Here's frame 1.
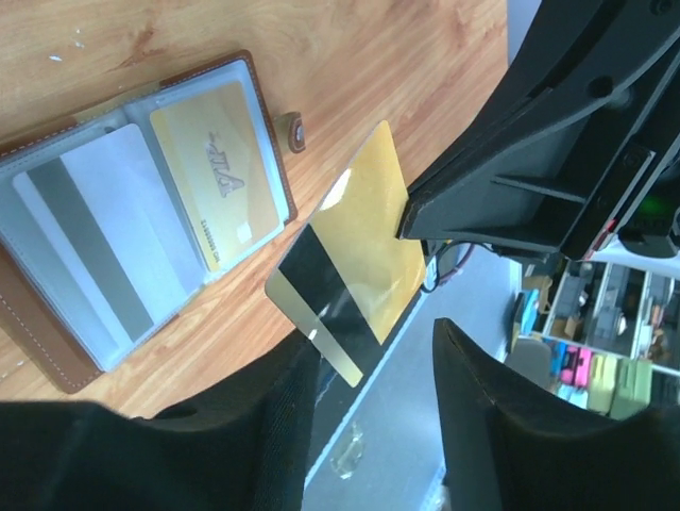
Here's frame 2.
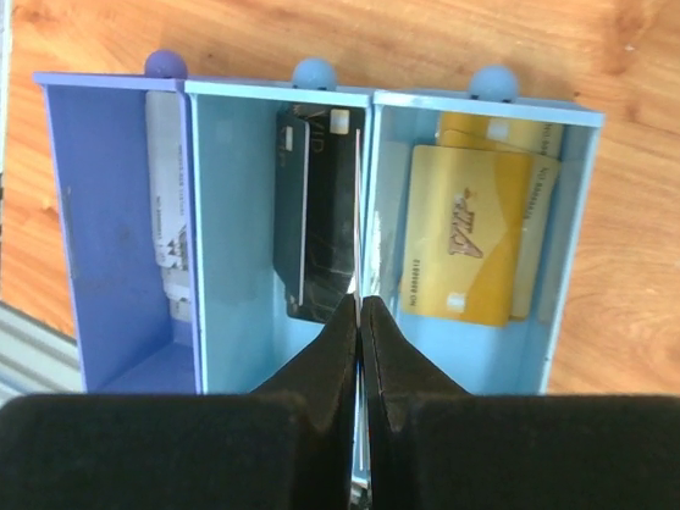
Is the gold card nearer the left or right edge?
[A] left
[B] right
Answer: B
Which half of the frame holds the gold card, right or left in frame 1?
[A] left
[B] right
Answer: A
